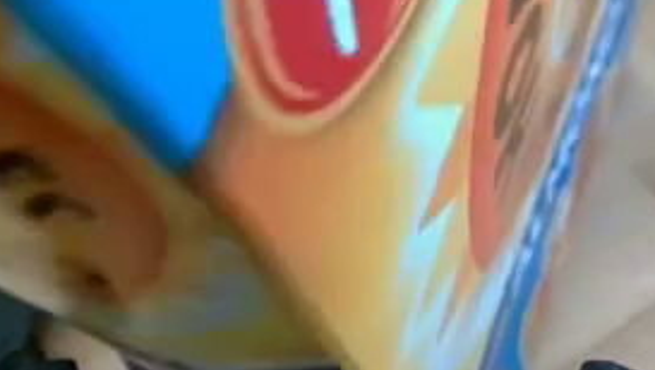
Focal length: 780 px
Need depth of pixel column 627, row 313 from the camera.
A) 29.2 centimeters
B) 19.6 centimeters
A) 29.2 centimeters
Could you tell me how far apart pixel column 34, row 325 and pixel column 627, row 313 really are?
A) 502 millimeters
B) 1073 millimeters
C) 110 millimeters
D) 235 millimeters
D) 235 millimeters
